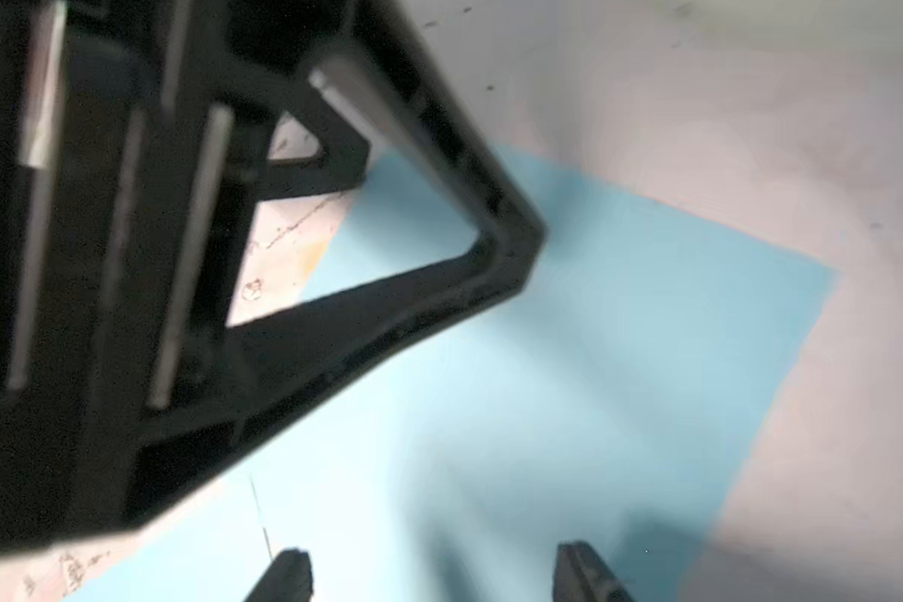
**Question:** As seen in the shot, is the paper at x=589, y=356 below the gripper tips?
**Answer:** no

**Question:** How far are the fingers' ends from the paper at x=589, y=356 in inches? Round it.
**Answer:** 2

